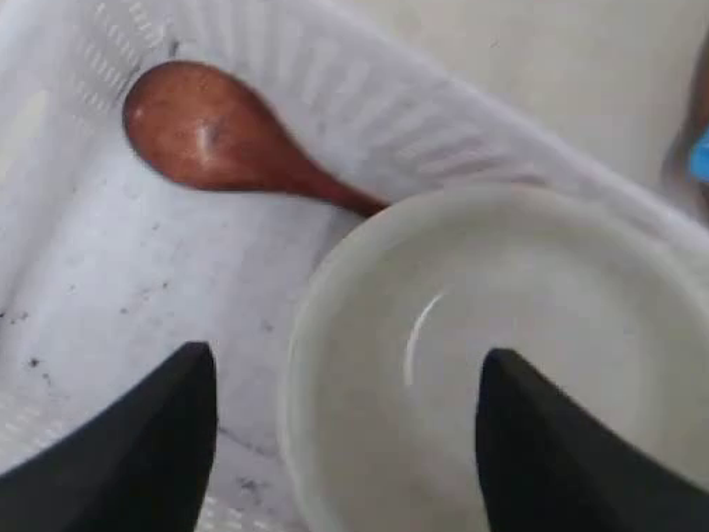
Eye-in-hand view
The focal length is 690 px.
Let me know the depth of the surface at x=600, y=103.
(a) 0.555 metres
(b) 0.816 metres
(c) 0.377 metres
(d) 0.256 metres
(d) 0.256 metres
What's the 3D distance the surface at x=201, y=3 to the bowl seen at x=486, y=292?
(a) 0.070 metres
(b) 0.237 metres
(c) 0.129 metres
(c) 0.129 metres
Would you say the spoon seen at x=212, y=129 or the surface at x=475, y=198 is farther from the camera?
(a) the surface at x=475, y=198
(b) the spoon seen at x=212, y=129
(b) the spoon seen at x=212, y=129
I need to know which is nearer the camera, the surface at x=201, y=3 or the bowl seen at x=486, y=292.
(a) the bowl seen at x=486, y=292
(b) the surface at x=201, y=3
(b) the surface at x=201, y=3
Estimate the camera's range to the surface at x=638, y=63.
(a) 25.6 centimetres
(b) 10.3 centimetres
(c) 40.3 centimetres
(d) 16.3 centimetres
(a) 25.6 centimetres
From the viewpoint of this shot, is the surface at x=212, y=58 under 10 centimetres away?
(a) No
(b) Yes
(a) No
